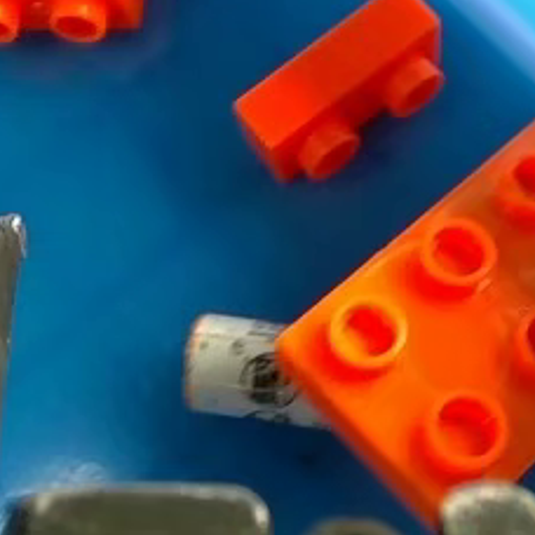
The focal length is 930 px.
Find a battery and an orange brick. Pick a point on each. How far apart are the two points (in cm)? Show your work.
Battery: pixel (252, 374), depth ≈ 12.2 cm
Orange brick: pixel (515, 308), depth ≈ 11.2 cm
Difference in the image plane ≈ 3.3 cm
Depth difference = 12.2 − 11.2 = 1.0 cm
Total distance = √(difference in the image plane² + depth difference²) = √(3.3² + 1.0²) = 3.4 cm
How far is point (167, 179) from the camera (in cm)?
15.2
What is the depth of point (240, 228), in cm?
14.6
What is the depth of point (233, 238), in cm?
14.5
